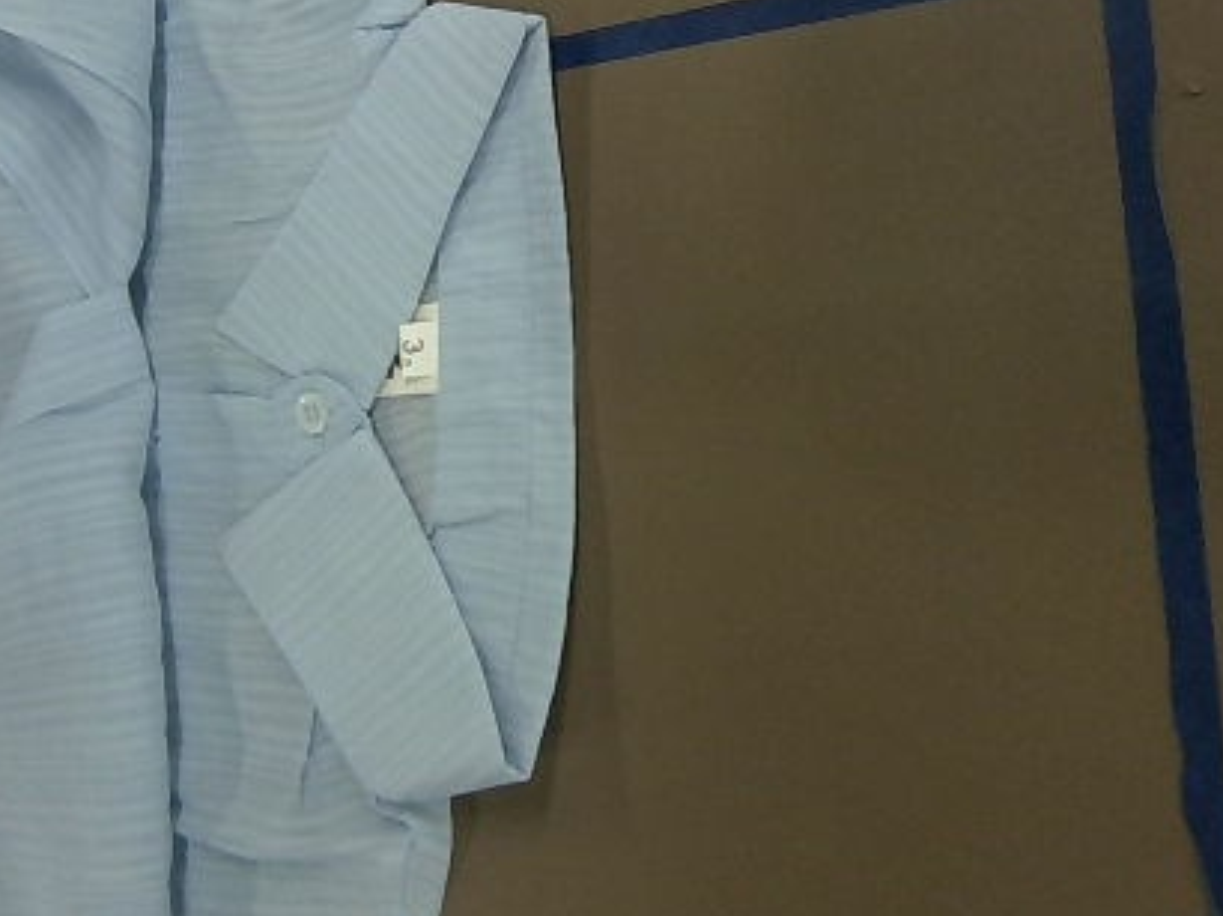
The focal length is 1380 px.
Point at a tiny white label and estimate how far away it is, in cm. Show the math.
Pixel: (413, 347)
Opposite edges: (411, 317), (411, 395)
Span in pixels = 395 - 317 = 78 px
True span ≈ 2.2 cm
Depth = focal length × true span / span in pixels = 1380 × 2.2 / 78 = 38.9 cm
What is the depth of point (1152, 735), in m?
0.291
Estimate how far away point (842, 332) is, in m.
0.333
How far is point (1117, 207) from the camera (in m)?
0.311
